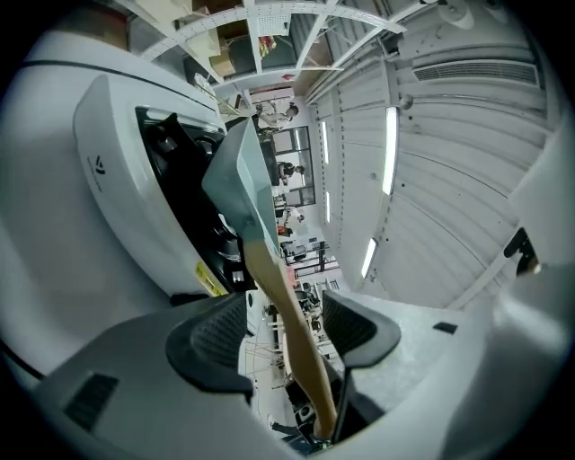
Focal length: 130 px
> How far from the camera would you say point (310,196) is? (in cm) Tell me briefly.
The distance between the lens and point (310,196) is 460.9 cm.
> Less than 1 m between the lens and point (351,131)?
No
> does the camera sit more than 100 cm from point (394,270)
Yes
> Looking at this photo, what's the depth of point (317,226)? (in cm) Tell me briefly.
The z-distance from the camera to point (317,226) is 507.7 cm.
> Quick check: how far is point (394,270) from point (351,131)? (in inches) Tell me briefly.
A string stretched from point (394,270) to point (351,131) would measure 128.0 in.
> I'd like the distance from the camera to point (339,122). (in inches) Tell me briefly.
The camera is separated from point (339,122) by 116.3 in.
